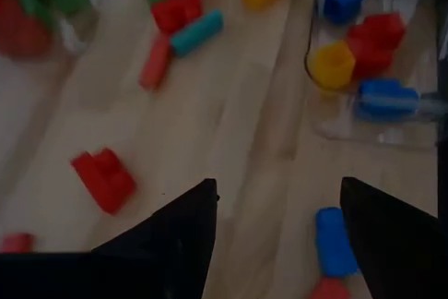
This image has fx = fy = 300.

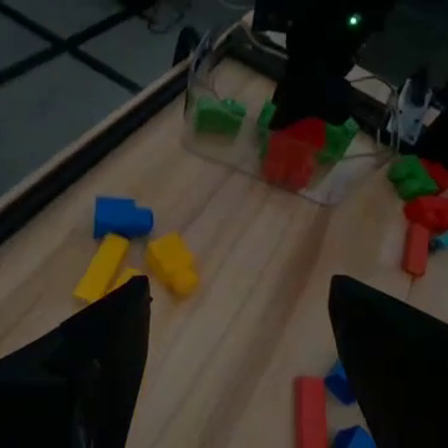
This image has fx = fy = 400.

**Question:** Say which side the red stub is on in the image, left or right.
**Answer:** right

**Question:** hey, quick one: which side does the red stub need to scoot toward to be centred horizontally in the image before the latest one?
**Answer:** right

